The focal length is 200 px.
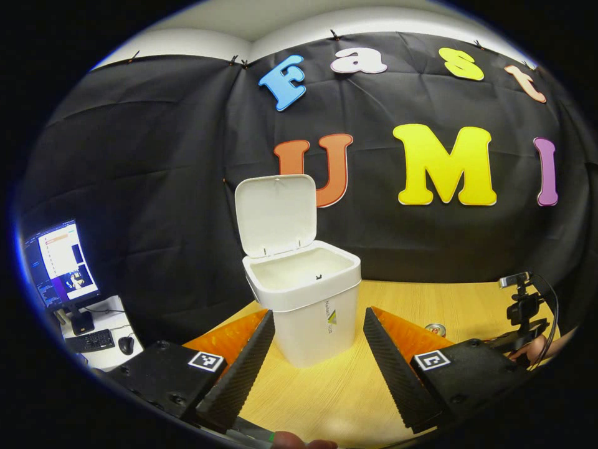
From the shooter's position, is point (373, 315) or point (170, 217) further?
point (170, 217)

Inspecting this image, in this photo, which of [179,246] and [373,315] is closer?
[373,315]

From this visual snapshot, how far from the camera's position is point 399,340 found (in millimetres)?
83

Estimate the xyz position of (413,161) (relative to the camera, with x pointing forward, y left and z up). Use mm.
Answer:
(506, -344, 225)

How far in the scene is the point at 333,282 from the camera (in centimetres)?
32.4

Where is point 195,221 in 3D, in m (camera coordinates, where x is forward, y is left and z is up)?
(0.802, 0.464, 0.016)

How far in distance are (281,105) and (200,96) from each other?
41.4cm

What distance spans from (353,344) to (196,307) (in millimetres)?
802

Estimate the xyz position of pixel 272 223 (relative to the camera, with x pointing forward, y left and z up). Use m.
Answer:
(0.455, 0.061, 0.003)

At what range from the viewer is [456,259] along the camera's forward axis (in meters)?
0.512

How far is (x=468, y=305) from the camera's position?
39.9 cm

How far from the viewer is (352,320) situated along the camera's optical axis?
374 millimetres

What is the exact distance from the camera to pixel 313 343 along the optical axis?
1.108ft

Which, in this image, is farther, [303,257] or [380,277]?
[380,277]

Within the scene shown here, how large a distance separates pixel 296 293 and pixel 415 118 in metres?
0.657

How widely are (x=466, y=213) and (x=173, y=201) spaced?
108.9 cm

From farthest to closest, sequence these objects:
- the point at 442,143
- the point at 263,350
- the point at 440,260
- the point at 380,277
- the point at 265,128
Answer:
the point at 265,128 > the point at 380,277 > the point at 440,260 > the point at 442,143 > the point at 263,350

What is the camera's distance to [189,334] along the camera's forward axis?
2.615ft

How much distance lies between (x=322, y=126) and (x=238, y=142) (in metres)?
0.394

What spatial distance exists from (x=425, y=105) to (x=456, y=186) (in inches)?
12.73

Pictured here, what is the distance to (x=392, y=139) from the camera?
531 mm

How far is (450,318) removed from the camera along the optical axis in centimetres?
38.0

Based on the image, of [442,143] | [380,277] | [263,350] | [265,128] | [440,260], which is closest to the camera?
[263,350]
